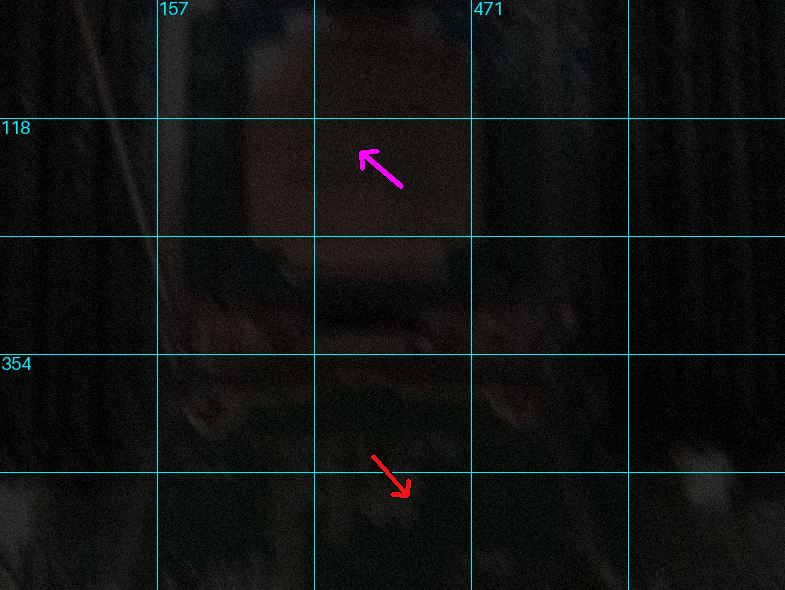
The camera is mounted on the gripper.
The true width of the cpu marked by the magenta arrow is 4 centimeters.
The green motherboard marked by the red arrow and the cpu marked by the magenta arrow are 6 centimeters apart.
